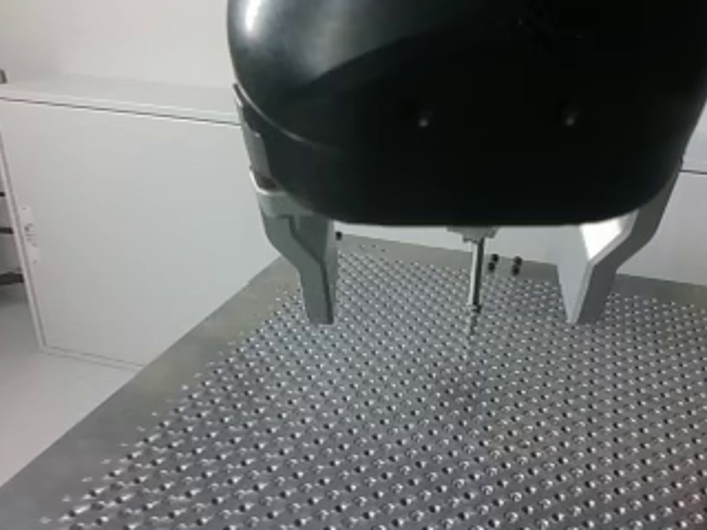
Operator: I'm wondering how far the point at (352, 495) is from the thin post at (471, 290). In feet, please.
Robot: 1.0
Operator: Report the depth value at the thin post at (471, 290). In feet, please.
Robot: 2.3
Operator: Need depth of the point at (18, 206) from the camera. In feet, please.
Robot: 5.9
Operator: How far does the camera sit from the point at (471, 484)? In feet, please.
Robot: 1.5
Operator: Is the point at (352, 495) farther from the camera than the point at (135, 73), or is it the other way around?
Robot: point at (135, 73)
